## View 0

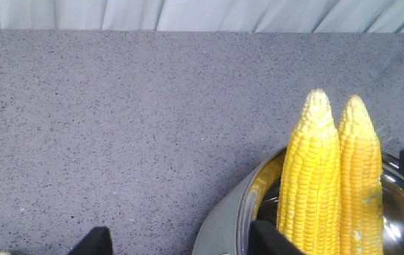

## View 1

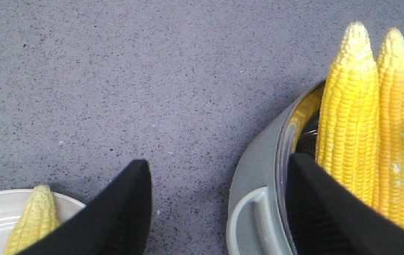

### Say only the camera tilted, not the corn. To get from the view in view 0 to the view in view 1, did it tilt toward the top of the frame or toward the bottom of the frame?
toward the bottom of the frame

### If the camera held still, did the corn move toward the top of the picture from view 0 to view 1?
yes

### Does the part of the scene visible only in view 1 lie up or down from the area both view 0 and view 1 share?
down

